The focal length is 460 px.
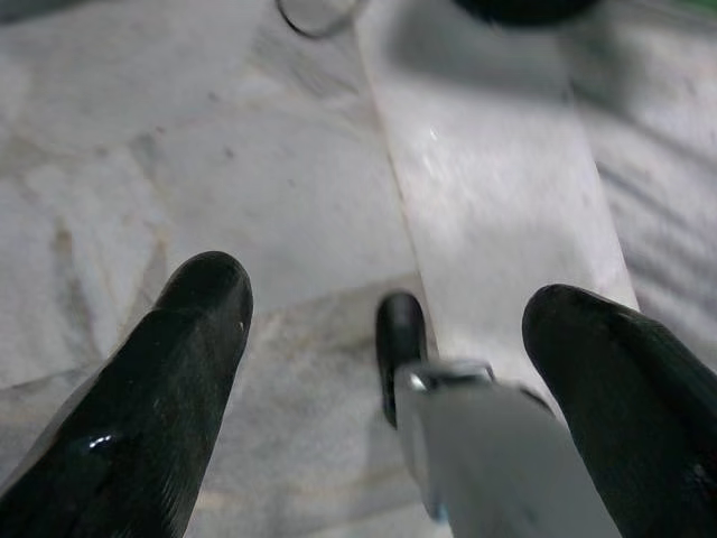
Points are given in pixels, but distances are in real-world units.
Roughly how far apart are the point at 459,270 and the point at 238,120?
0.400m

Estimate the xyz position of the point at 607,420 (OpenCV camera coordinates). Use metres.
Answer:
(0.040, 0.025, 0.074)

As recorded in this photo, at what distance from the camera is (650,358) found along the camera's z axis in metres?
0.068

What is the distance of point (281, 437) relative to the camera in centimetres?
64.2

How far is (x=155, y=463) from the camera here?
0.060m

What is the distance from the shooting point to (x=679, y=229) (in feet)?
2.175

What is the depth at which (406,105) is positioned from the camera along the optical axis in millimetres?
682

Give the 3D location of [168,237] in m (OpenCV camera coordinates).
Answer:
(-0.289, -0.047, 0.677)

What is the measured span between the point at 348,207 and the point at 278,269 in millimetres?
137

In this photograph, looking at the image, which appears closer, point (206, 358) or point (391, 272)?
point (206, 358)

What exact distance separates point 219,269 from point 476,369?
11.49 inches

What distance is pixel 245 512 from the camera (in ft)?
2.086

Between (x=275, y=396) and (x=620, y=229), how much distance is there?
0.554 meters

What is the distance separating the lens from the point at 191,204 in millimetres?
680

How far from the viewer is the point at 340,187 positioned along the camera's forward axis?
0.674 metres

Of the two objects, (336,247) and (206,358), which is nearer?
(206,358)

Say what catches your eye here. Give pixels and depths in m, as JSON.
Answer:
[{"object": "pale marble floor", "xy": [225, 168], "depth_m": 0.682}]
